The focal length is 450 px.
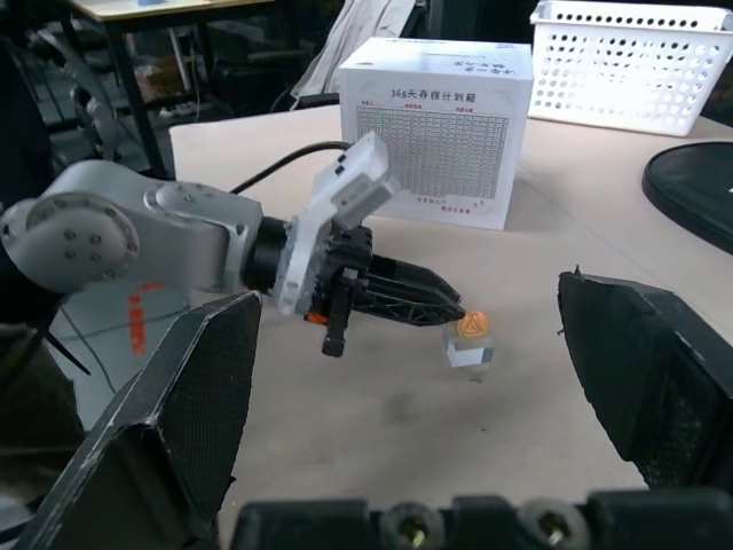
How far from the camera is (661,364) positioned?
6.8 centimetres

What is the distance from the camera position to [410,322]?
28.1 cm

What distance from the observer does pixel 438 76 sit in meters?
0.38

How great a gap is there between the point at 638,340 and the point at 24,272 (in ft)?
0.90

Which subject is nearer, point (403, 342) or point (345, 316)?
point (345, 316)

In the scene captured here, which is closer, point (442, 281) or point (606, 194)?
point (442, 281)

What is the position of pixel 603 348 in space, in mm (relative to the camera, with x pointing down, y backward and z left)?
(14, -82, -44)

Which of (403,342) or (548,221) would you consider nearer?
(403,342)

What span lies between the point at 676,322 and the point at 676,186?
484mm

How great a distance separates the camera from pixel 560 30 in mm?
570

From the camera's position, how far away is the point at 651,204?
1.543ft

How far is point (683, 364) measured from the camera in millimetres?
64

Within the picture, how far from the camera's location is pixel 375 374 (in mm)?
309

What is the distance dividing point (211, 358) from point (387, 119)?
1.218ft

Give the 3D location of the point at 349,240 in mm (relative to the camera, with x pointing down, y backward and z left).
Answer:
(-20, -257, 6)

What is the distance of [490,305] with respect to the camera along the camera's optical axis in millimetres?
363

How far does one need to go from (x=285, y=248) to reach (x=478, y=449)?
0.16m

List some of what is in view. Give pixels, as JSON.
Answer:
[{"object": "small clear holder", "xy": [472, 352]}]
